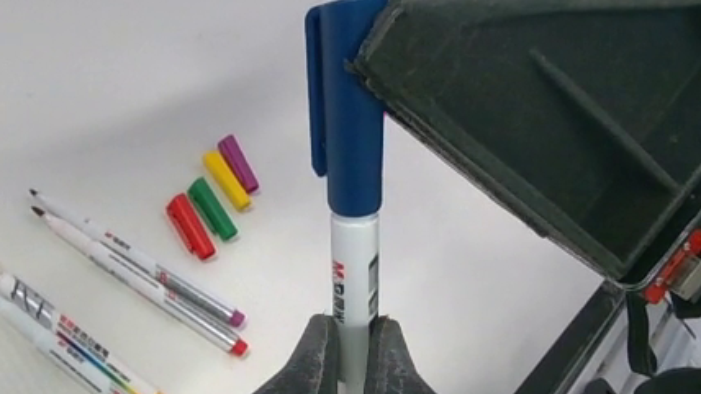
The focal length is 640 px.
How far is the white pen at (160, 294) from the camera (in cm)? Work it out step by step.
Actual size ≈ 13.4 cm
Opposite edges: (33, 208), (244, 351)
Size in pixels = √((244 - 33)² + (351 - 208)²) = 255 px
Depth = focal length × actual size / size in pixels = 640 × 13.4 / 255 = 33.6 cm
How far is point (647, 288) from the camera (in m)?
0.147
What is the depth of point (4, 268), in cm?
31.0
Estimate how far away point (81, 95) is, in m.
0.385
